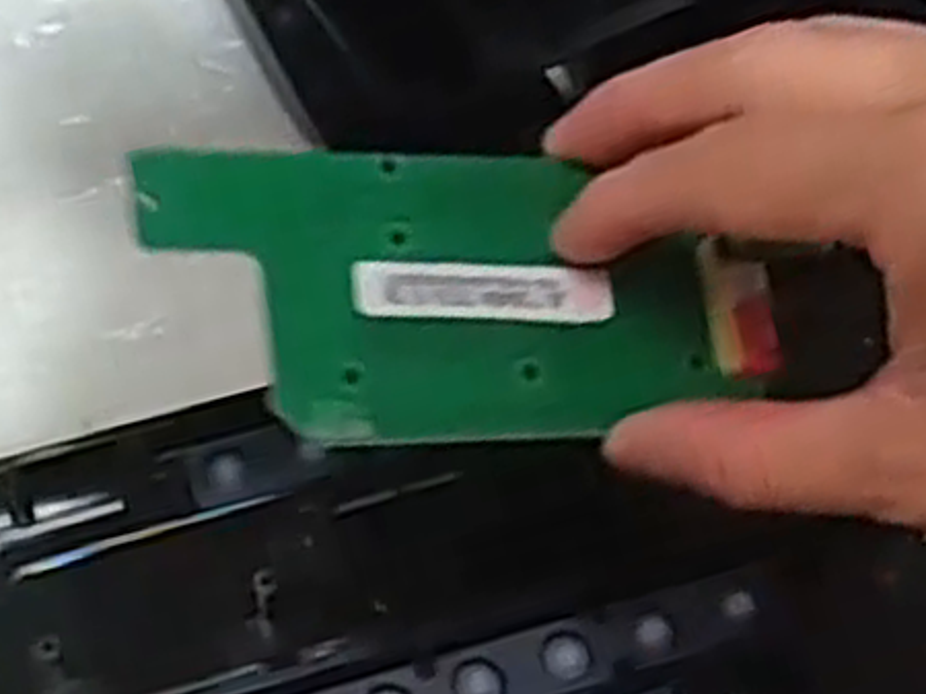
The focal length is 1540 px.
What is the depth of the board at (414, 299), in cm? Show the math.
Endpoints: (140, 246), (718, 246)
Real span ≈ 10.5 cm
Span in pixels = 718 − 140 = 578 px
Depth = focal length × real span / span in pixels = 1540 × 10.5 / 578 = 28.0 cm
